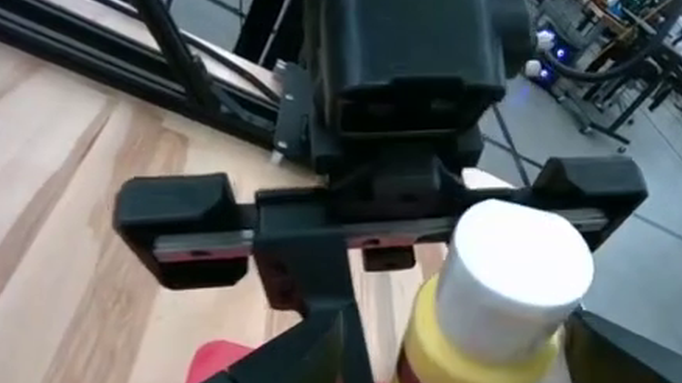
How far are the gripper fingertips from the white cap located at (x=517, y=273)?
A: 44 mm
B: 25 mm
B
